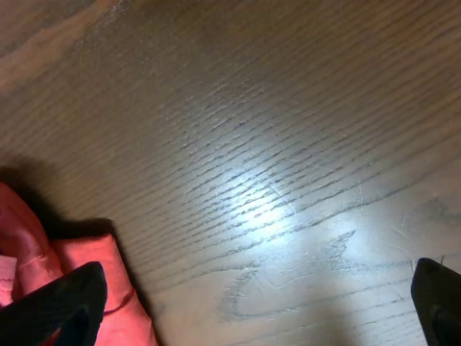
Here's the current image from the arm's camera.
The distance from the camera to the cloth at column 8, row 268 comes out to 18.7 centimetres.
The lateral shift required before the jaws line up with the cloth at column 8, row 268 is 15.1 centimetres left.
